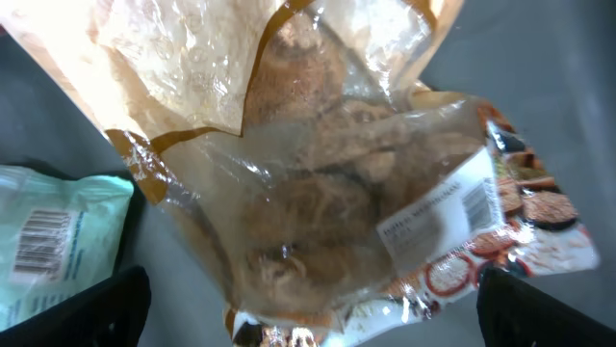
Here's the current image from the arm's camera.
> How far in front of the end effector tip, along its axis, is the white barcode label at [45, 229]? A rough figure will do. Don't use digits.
three centimetres
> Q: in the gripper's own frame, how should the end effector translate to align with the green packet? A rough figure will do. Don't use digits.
ten centimetres left and zero centimetres up
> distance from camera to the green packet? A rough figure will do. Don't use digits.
twelve centimetres
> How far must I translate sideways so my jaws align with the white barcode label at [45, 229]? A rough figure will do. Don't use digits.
ten centimetres left
